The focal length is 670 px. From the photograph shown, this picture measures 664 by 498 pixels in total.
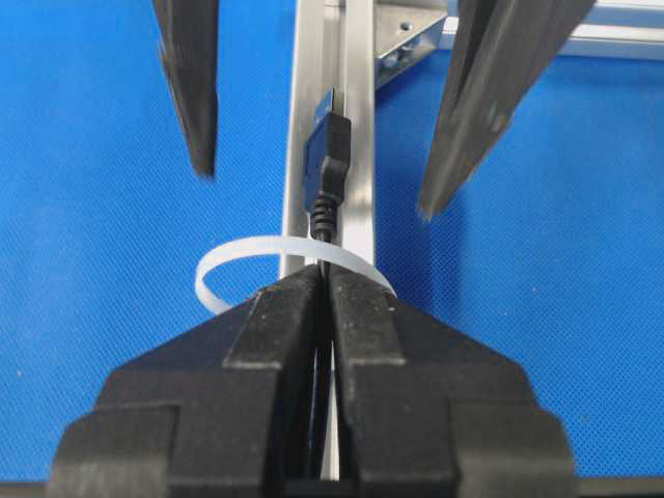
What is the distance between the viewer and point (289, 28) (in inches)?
11.42

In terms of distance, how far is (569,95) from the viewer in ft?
0.909

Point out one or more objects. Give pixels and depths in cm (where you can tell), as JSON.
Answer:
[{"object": "plug", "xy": [327, 145]}, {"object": "silver corner bracket", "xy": [409, 32], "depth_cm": 25.8}, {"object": "wire", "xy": [325, 212]}]

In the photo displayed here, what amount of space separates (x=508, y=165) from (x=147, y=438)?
0.692 ft

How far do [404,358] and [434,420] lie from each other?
0.056 ft

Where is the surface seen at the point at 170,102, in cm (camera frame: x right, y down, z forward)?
(-6.2, -6.2, 26.8)

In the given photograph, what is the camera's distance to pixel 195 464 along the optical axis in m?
0.078

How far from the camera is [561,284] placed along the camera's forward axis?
0.778 feet

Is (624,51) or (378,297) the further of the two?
(624,51)

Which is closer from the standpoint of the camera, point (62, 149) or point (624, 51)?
point (62, 149)

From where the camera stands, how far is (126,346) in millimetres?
220

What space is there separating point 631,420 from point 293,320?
0.151 meters

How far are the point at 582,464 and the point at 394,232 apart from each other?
98 millimetres

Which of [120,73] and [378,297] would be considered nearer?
[378,297]

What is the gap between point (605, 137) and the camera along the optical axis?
10.56 inches

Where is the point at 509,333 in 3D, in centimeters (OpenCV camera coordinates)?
(6.2, 2.5, 22.8)

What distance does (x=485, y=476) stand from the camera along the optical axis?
0.078 metres

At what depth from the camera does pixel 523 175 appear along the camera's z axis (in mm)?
258
